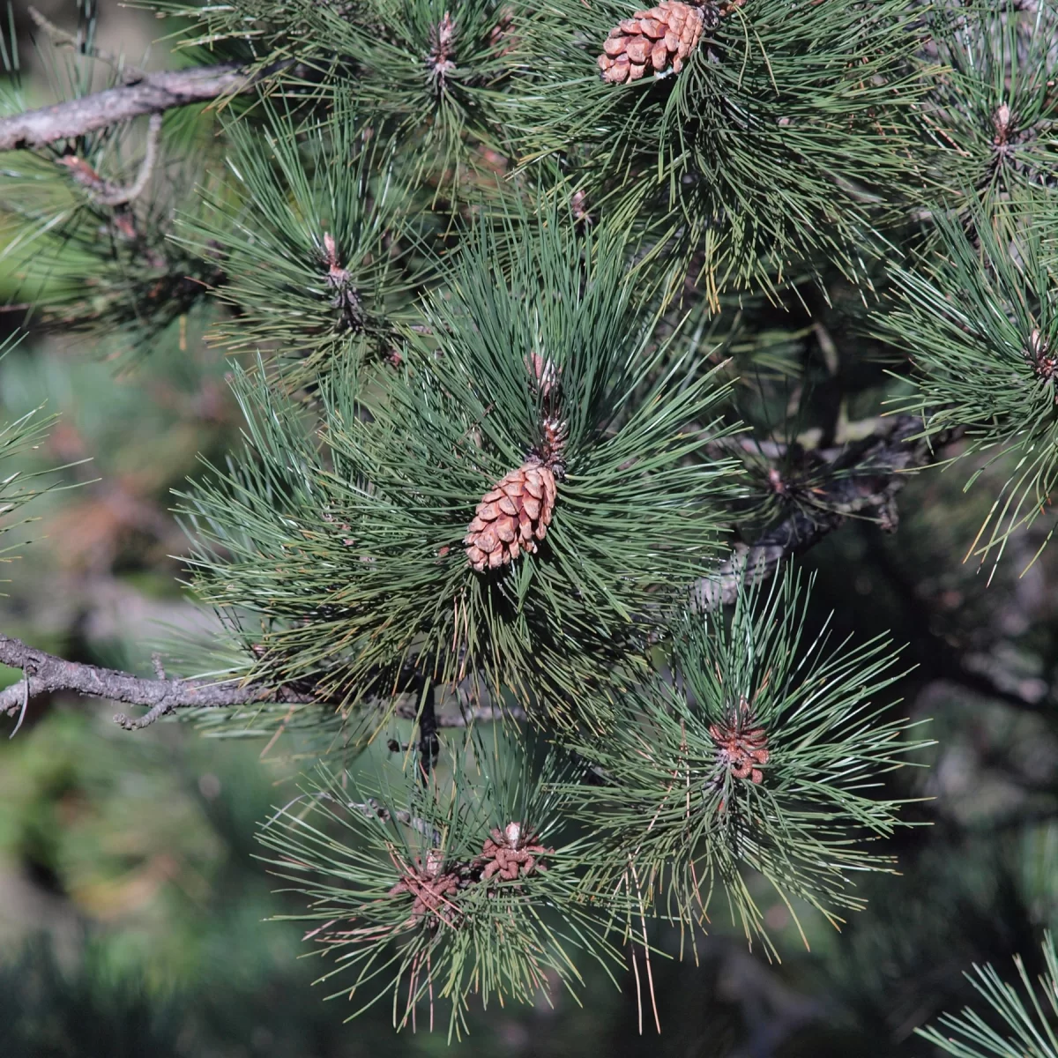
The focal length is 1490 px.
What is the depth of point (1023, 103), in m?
0.91
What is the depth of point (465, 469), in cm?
78.6
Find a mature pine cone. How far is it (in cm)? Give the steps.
Position in the image: (511, 517)
Edges: (474, 567), (548, 466)
Apparent span = √((548 − 474)² + (567 − 466)²) = 125 px
Real span ≈ 6.5 cm
Distance = focal length × real span ÷ apparent span = 1490 × 6.5 ÷ 125 = 77.5 cm
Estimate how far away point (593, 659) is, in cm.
84.7
